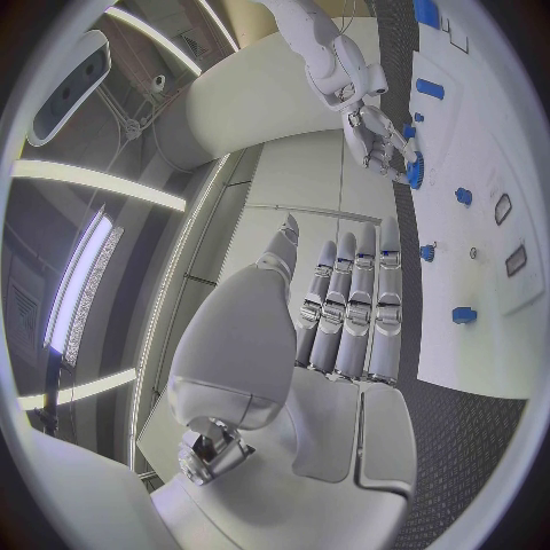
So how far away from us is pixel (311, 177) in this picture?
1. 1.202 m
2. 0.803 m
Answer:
1.
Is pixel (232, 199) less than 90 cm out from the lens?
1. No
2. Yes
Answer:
1.
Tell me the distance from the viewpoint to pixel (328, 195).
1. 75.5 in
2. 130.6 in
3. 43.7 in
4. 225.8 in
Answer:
3.
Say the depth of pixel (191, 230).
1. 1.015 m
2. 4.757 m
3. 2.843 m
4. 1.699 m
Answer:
4.
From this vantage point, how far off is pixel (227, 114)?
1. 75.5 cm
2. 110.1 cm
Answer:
2.
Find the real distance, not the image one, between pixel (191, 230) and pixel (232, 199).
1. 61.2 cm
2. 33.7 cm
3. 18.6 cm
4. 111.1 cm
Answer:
1.
